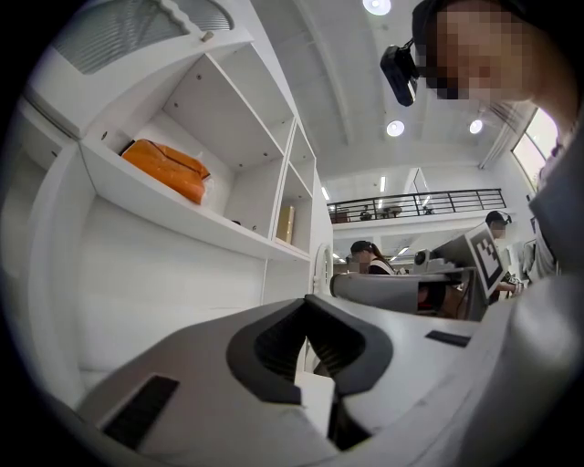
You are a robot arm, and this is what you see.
distance from camera to the dark railing near x=421, y=203 (mm): 3496
point x=418, y=301 camera range (mm): 82
measured distance the dark railing near x=421, y=203 to point x=194, y=187 (mm): 5362
more distant: point x=199, y=269 or point x=234, y=298: point x=234, y=298
extra camera distance point x=370, y=153 compared to point x=210, y=287 (mm): 3271
camera range to point x=409, y=173 (mm): 3650
